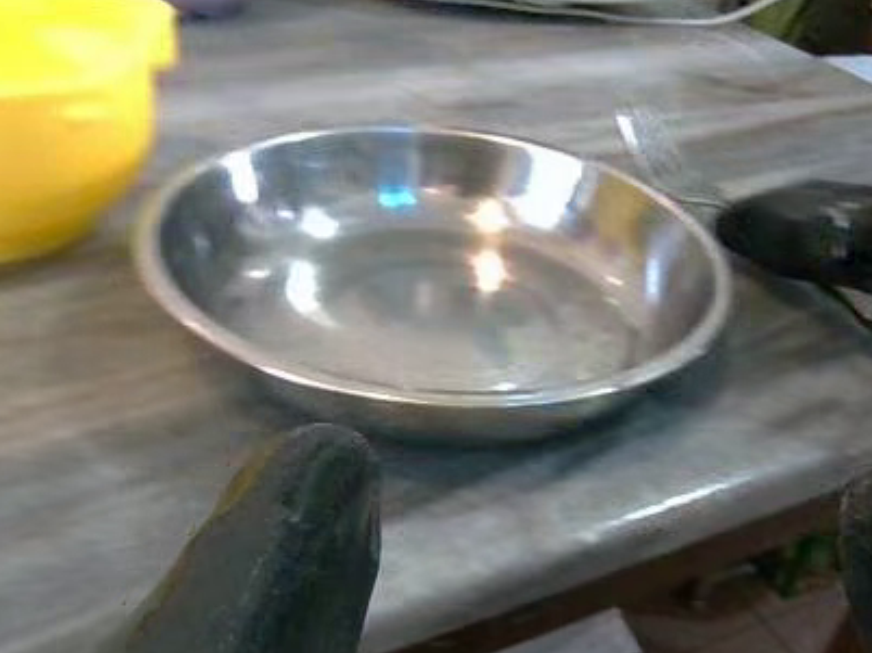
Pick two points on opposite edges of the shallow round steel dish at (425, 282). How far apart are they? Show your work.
Physical size ≈ 15.7 cm
Endpoints: (138, 267), (729, 298)
Size in pixels = √((729 − 138)² + (298 − 267)²) = 592 px
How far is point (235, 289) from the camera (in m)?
0.25
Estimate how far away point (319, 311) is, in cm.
26.2
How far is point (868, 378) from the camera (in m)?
0.27
